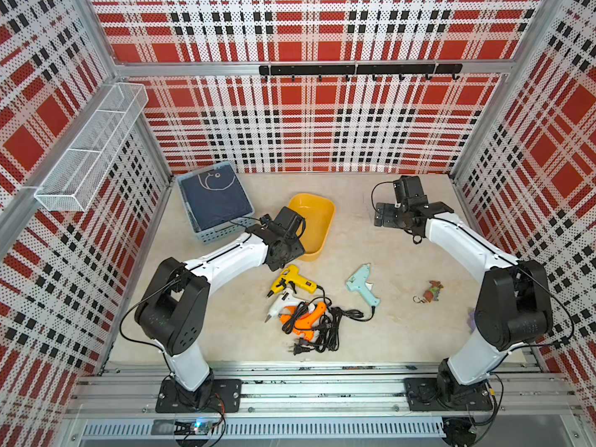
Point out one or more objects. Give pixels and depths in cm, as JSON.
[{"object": "aluminium base rail", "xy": [279, 402], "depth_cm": 74.2}, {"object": "red green toy keychain", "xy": [432, 294], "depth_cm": 90.4}, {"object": "white wire mesh shelf", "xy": [72, 184], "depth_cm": 69.5}, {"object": "dark blue folded cloth", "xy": [214, 197], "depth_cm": 108.2}]
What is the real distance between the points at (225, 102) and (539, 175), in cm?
97.3
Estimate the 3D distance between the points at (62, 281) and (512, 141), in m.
1.309
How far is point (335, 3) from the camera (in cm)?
79.8
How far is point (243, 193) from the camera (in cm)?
107.5
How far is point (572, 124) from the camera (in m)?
0.752
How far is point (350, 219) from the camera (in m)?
1.118
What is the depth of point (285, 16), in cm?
82.1
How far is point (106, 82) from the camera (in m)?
0.893
